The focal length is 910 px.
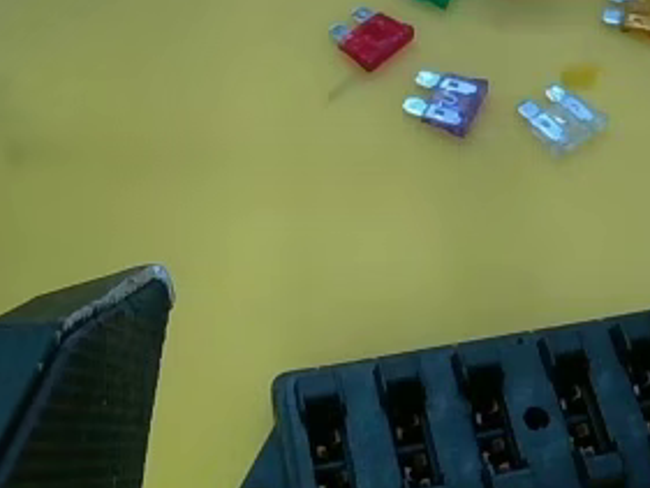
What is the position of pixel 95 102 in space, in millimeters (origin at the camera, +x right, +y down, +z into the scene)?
(-60, -37, 241)

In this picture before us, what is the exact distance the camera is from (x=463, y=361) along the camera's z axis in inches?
6.66

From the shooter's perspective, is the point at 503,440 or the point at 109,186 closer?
the point at 503,440

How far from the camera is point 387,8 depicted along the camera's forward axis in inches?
10.16

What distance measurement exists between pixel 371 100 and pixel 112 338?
6.48 inches

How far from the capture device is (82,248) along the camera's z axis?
0.22 metres

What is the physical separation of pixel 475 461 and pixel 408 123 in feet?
0.34

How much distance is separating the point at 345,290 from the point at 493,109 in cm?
6.7

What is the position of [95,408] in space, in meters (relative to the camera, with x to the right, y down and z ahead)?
(-0.020, 0.015, 0.083)

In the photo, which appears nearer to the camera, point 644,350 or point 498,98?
point 644,350

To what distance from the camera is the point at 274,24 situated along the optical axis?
0.26 m

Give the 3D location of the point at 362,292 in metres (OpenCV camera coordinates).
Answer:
(0.009, 0.011, 0.213)

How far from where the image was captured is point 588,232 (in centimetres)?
22.1

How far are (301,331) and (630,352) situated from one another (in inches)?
2.93

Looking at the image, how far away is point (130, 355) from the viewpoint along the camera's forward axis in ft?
0.31

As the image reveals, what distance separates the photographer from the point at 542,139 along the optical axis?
23.5cm

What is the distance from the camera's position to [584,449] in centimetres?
16.7

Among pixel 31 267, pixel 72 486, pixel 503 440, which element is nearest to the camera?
pixel 72 486

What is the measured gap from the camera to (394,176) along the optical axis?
23.0 cm

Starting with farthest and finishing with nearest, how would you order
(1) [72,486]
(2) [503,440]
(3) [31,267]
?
1. (3) [31,267]
2. (2) [503,440]
3. (1) [72,486]

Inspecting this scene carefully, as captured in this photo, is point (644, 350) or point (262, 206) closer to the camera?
point (644, 350)

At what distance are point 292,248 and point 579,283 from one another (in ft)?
0.23

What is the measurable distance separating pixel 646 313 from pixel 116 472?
0.12 meters
